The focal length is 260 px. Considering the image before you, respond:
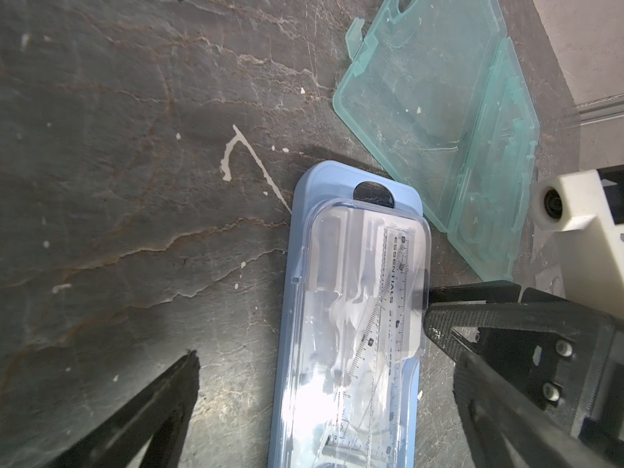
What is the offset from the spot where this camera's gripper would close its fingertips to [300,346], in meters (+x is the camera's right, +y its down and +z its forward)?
(-0.011, 0.004, 0.032)

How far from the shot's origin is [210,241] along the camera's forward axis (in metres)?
0.121

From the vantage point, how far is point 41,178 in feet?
0.299

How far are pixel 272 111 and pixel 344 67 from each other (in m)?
0.063

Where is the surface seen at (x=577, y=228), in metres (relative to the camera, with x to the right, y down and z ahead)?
(0.155, -0.003, 0.143)

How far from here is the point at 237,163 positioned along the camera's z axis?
12.6 centimetres

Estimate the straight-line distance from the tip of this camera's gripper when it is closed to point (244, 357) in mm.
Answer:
52

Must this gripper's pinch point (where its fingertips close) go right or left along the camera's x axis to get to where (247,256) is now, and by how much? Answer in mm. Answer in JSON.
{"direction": "left", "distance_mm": 37}

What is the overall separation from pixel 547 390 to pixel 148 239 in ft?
0.633

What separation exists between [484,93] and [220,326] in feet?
1.096

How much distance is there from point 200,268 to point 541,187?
0.205m

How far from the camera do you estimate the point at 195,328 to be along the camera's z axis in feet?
0.389

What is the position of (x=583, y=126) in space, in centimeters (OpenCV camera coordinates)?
(65.5, -24.2, 58.3)

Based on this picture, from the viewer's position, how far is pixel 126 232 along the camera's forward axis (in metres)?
0.104

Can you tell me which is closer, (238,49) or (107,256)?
(107,256)

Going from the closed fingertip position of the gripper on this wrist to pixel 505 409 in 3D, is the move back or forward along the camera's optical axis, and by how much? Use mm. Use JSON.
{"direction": "back", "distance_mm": 31}

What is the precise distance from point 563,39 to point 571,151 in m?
0.212

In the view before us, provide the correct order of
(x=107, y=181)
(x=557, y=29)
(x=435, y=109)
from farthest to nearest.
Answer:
(x=557, y=29) → (x=435, y=109) → (x=107, y=181)

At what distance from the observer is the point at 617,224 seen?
13.1cm

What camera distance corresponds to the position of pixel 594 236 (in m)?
0.138

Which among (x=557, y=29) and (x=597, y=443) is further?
(x=557, y=29)

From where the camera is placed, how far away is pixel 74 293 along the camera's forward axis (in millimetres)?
97

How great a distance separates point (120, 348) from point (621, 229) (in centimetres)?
24.3

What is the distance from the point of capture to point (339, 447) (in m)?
0.148

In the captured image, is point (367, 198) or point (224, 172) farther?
point (367, 198)

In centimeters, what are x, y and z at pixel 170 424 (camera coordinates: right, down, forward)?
(-4.4, 5.6, 8.7)

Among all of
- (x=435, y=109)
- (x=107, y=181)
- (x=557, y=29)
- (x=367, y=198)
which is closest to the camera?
(x=107, y=181)
